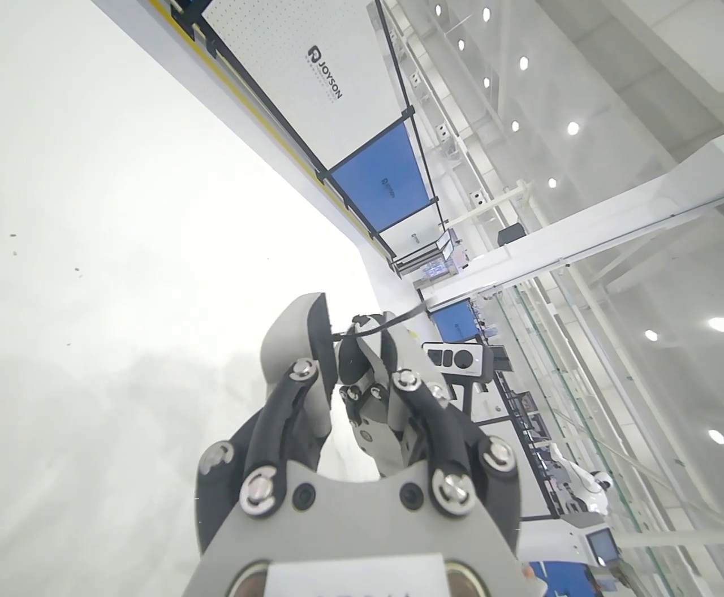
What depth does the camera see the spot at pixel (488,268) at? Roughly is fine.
336 centimeters
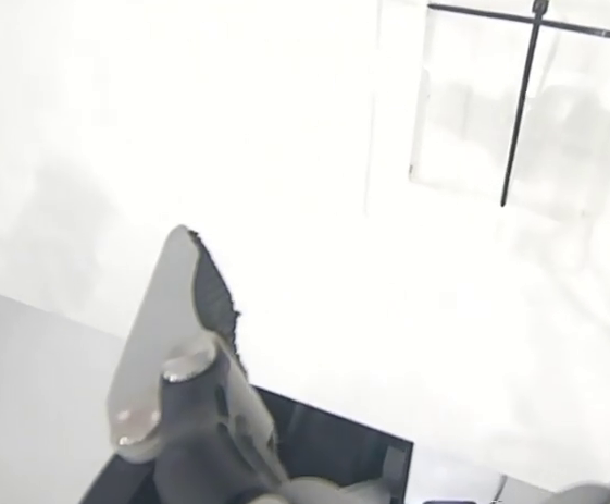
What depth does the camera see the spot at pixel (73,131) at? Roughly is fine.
37 centimeters
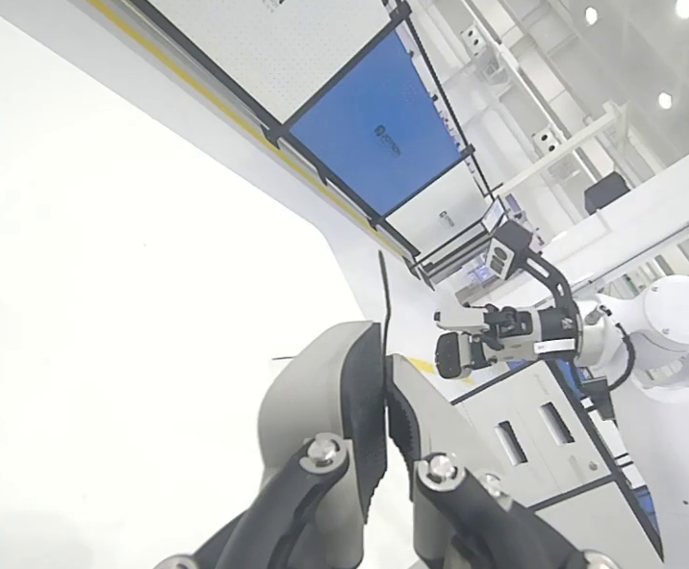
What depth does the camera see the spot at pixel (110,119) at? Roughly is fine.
46 centimeters
